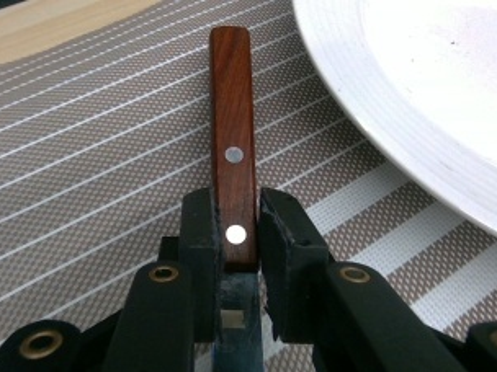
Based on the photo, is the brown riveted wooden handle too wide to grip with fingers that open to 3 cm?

No.

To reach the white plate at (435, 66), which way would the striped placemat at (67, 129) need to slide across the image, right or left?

Right.

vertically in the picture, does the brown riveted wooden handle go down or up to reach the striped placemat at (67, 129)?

Down.

